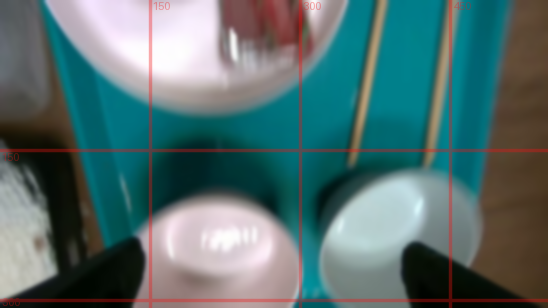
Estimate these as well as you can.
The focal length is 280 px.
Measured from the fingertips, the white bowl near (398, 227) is 7 inches away.
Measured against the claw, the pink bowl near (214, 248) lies left.
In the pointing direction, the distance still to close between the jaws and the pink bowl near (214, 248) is 4 inches.
